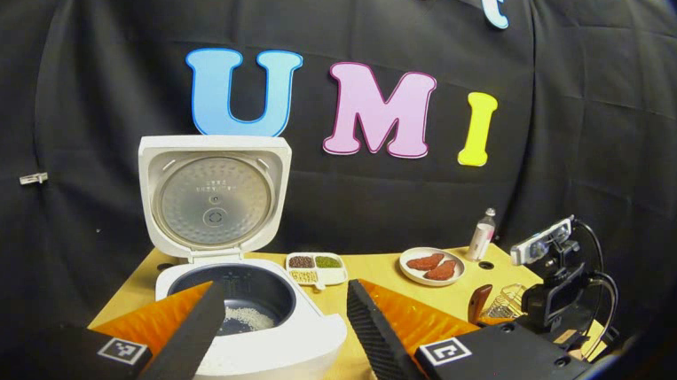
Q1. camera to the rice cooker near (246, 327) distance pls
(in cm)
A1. 44.3 centimetres.

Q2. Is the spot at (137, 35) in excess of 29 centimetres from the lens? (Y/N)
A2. Y.

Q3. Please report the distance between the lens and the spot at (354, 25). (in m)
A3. 0.702 metres.

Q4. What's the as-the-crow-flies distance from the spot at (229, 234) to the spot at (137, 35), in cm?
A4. 67.5 centimetres.

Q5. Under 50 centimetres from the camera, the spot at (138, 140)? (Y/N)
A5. N.

